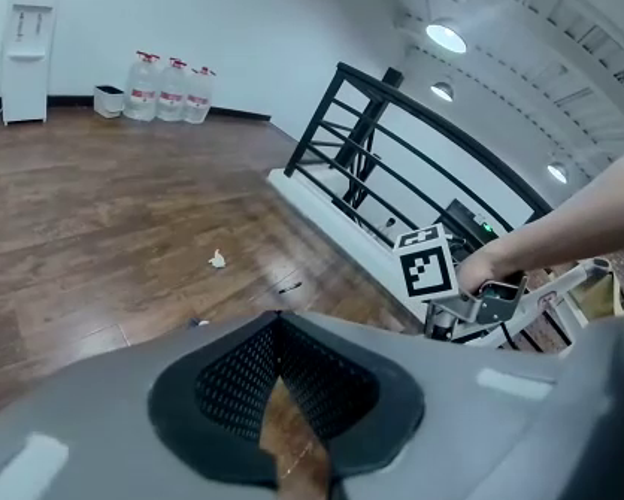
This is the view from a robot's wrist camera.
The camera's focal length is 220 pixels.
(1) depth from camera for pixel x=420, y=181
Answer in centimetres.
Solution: 520.0
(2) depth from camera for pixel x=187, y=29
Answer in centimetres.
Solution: 111.5
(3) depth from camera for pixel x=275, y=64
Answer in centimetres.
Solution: 211.4
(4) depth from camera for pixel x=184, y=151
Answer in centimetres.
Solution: 134.0
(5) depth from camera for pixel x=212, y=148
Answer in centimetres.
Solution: 157.6
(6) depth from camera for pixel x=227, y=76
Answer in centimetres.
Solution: 180.2
